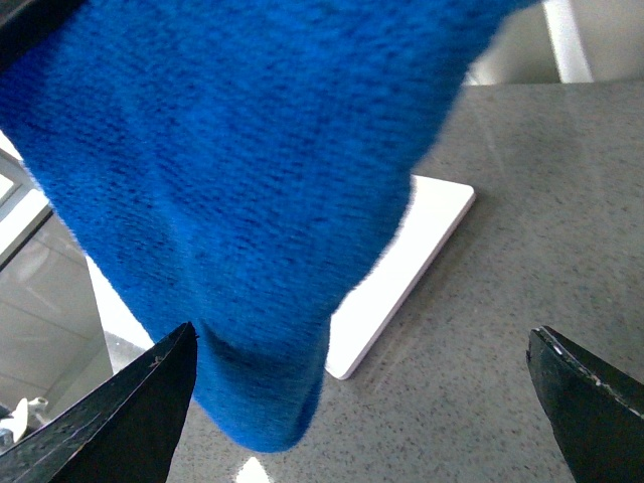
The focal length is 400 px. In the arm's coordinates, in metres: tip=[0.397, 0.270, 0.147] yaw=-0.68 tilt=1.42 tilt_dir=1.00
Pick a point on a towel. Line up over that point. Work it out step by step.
Towel: pixel (230, 201)
Spot straight below the gripper: (353, 336)
Error right in the picture ≈ 0.003 m
Error up in the picture ≈ -0.001 m
Picture right, in the arm's axes = (cos(yaw), sin(yaw)) = (cos(-0.68), sin(-0.68)) = (0.778, -0.629)
Picture up, in the arm's axes = (-sin(yaw), cos(yaw)) = (0.629, 0.778)
Move = error right · picture right + error up · picture up = 0.003 · (0.778, -0.629) + (-0.001) · (0.629, 0.778) = (0.002, -0.003) m
Target = tip + move = (0.397, 0.270) + (0.002, -0.003) = (0.399, 0.267) m
Distance to move = √(0.002² + (-0.003)²) = 0.004 m
Lined up before the move (within 0.02 m)? 0.004 < 0.02, so yes
